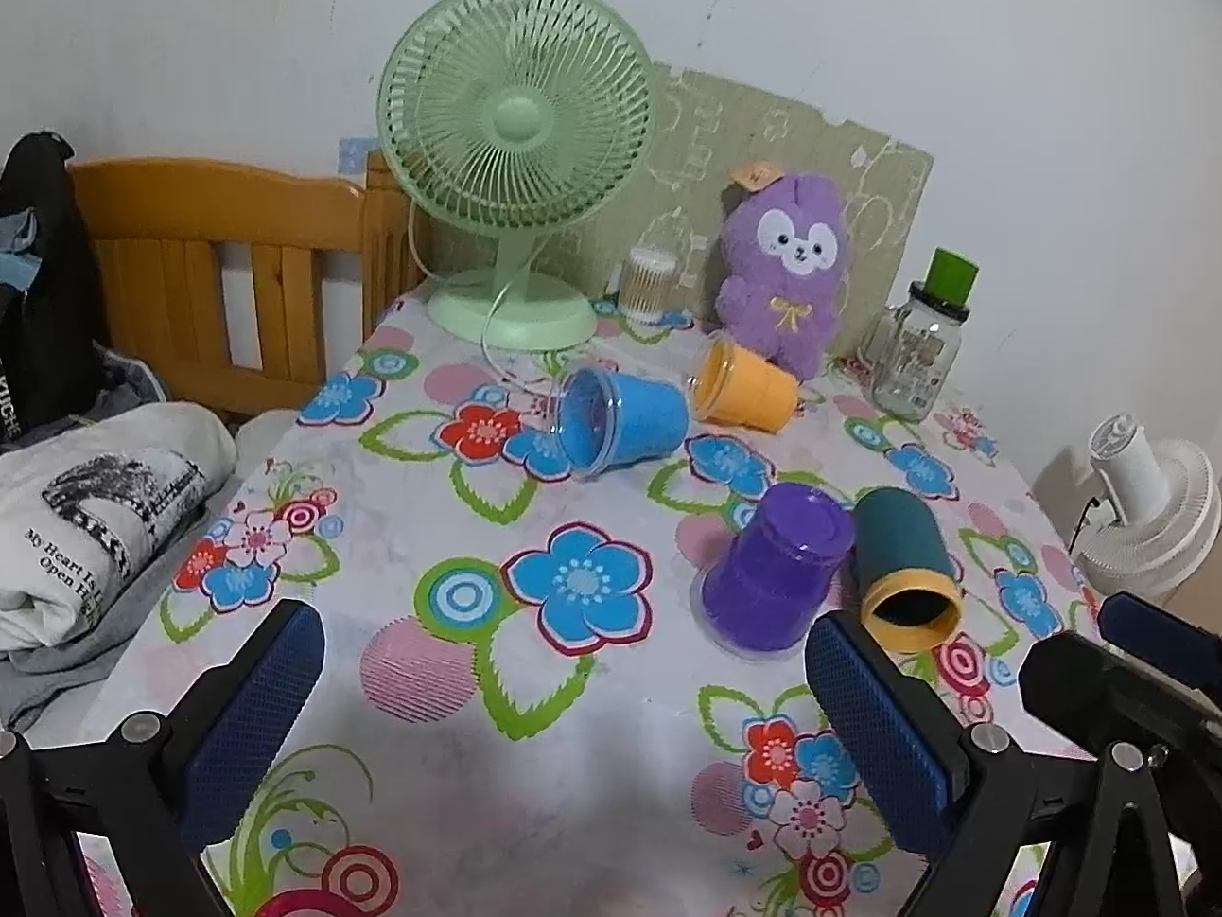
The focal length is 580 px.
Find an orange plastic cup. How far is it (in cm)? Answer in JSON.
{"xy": [736, 386], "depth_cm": 44.5}
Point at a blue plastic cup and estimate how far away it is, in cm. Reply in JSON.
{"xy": [615, 420], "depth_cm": 36.3}
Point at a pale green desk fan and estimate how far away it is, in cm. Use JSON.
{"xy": [515, 108], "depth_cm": 37.1}
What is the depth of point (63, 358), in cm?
58.0
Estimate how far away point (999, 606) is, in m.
0.340
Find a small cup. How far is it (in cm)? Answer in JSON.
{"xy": [762, 595], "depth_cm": 27.2}
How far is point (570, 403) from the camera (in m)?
0.418
